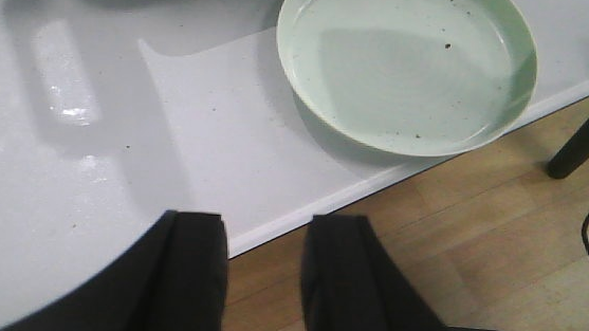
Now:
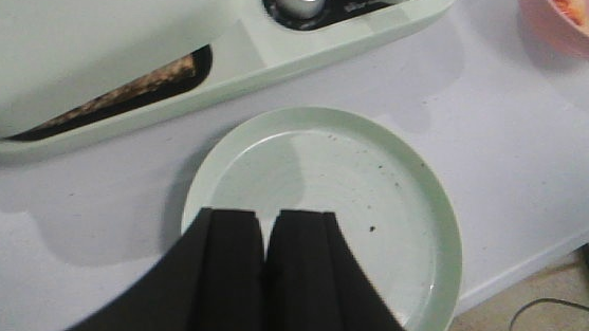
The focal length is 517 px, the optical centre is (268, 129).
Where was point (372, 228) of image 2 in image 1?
[448, 45]
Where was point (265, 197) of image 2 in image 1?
[347, 23]
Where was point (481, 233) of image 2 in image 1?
[554, 52]
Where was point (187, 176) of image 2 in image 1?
[276, 12]
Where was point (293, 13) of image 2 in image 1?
out of view
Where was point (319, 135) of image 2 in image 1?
out of view
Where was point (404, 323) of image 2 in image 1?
[484, 116]
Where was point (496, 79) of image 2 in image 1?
out of view
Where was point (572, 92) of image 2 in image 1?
out of view
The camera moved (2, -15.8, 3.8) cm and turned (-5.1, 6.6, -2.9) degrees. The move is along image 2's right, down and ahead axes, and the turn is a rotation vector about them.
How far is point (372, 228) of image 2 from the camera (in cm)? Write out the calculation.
Same point in image 1: (448, 45)
Lens distortion: small
Corrected for the turn = (448, 45) rotated by (5.1, -6.6, 2.9) degrees = (391, 8)
Parallax in y = 8 − 228 = -220 px
Pixels from centre = 8 − 129 = -121 px
Depth = (focal length × move down − pixels from centre × move ahead) / parallax = (517 × (-15.8) − (-121) × 3.8) / (-220) = (-8168.6 − (-459.8)) / (-220) = -7708.8 / (-220) = 35.0 cm
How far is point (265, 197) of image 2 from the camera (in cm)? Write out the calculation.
Same point in image 1: (347, 23)
Lens distortion: small
Corrected for the turn = (347, 23) rotated by (5.1, -6.6, 2.9) degrees = (294, -22)
Parallax in y = -22 − 197 = -219 px
Pixels from centre = -22 − 129 = -151 px
Depth = (focal length × move down − pixels from centre × move ahead) / parallax = (517 × (-15.8) − (-151) × 3.8) / (-219) = (-8168.6 − (-573.8)) / (-219) = -7594.8 / (-219) = 34.7 cm
